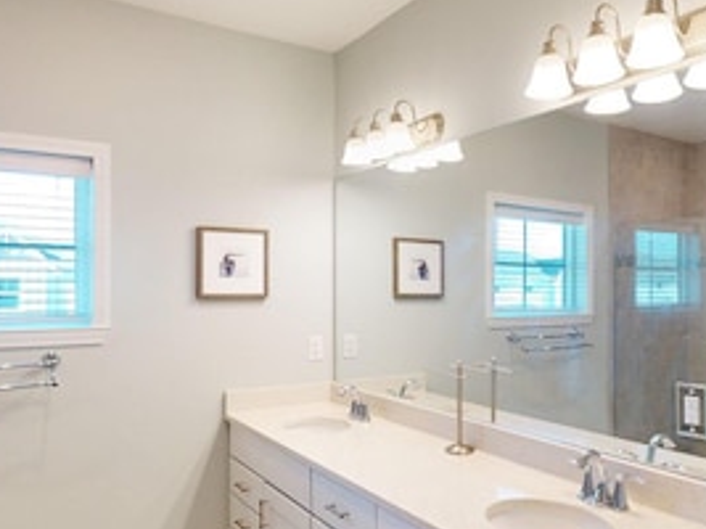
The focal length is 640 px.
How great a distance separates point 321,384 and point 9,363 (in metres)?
1.28

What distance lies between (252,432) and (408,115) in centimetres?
144

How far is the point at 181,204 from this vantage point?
112 inches

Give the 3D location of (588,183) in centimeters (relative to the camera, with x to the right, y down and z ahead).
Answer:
(74, -25, 191)

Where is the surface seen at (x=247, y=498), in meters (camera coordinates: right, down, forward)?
(-0.41, 0.97, 2.69)

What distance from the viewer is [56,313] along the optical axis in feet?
8.92

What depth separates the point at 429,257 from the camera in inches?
103

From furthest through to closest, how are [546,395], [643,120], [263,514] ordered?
[263,514], [546,395], [643,120]

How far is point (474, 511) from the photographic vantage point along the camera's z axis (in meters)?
1.59

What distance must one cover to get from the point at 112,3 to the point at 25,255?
1.07 m

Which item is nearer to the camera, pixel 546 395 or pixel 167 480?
pixel 546 395

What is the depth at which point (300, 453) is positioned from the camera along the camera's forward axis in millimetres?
2210

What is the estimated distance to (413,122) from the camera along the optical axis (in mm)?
2643

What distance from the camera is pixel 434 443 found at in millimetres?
2349

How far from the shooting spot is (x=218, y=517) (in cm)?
291

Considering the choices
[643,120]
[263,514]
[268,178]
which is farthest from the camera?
[268,178]

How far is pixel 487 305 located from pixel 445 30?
1.07m

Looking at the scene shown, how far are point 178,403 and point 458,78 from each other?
5.81 feet

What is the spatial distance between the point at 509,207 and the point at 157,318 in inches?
60.3

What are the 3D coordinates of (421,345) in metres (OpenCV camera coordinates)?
(0.31, 0.34, 2.65)

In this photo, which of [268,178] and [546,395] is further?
[268,178]

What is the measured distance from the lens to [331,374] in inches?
124

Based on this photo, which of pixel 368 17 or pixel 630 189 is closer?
pixel 630 189
